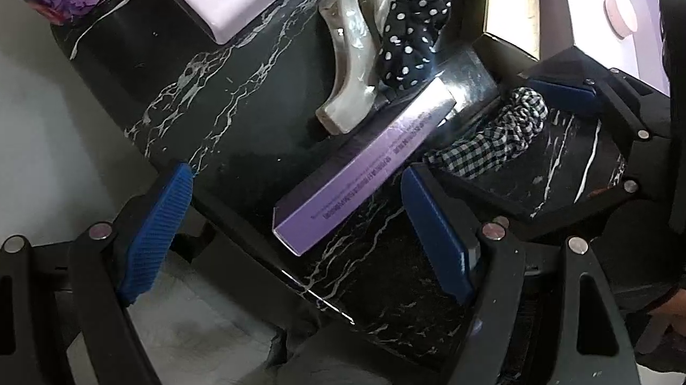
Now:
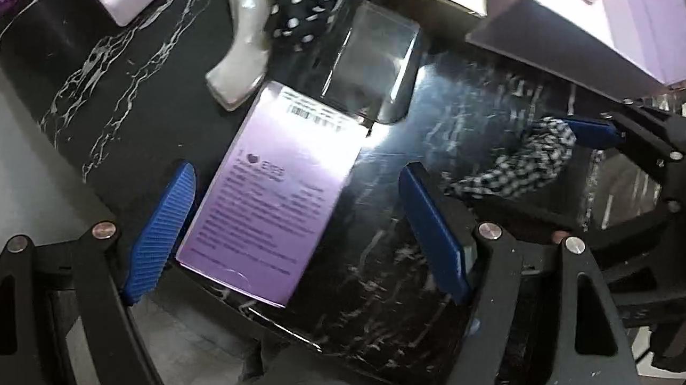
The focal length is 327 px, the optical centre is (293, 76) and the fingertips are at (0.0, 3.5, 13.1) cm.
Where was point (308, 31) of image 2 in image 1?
[415, 77]
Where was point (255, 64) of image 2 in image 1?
[367, 100]
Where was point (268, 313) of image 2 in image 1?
[339, 304]
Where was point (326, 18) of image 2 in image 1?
[430, 67]
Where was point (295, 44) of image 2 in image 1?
[400, 85]
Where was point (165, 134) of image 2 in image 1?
[264, 150]
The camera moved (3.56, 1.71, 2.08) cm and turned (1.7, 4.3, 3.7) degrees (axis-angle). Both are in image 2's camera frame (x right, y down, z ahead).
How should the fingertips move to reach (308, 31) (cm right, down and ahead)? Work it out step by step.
Match in image 1: (415, 77)
Lens distortion: small
Without the rotation = (415, 77) rotated by (-1.7, -4.3, -3.7) degrees = (388, 80)
Disparity in x = 388 - 308 = 80 px
Pixels from centre = 388 - 293 = 95 px
Depth = (focal length * move right - pixels from centre * move ahead) / disparity = (327 * 3.56 - 95 * 2.08) / 80 = (1164.12 - 197.6) / 80 = 966.52 / 80 = 12.1 cm
Right of the camera = (x - centre x) * depth / focal length = (308 - 293) * 12.1 / 327 = 0.6 cm
Down from the camera = (y - centre y) * depth / focal length = (31 - 76) * 12.1 / 327 = -1.7 cm
Offset = (right, down, depth) - fingertips = (0.6, -1.7, 12.1) - (0.0, 3.5, 13.1) = (0.6, -5.2, -1.0) cm
Would the fingertips close on that exact spot? no
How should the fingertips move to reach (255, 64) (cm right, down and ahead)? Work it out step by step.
Match in image 1: (367, 100)
Lens distortion: small
Without the rotation = (367, 100) rotated by (-1.7, -4.3, -3.7) degrees = (343, 105)
Disparity in x = 343 - 255 = 88 px
Pixels from centre = 343 - 293 = 50 px
Depth = (focal length * move right - pixels from centre * move ahead) / disparity = (327 * 3.56 - 50 * 2.08) / 88 = (1164.12 - 104) / 88 = 1060.12 / 88 = 12.0 cm
Right of the camera = (x - centre x) * depth / focal length = (255 - 293) * 12.0 / 327 = -1.4 cm
Down from the camera = (y - centre y) * depth / focal length = (64 - 76) * 12.0 / 327 = -0.4 cm
Offset = (right, down, depth) - fingertips = (-1.4, -0.4, 12.0) - (0.0, 3.5, 13.1) = (-1.4, -3.9, -1.1) cm
Would the fingertips close on that exact spot? no
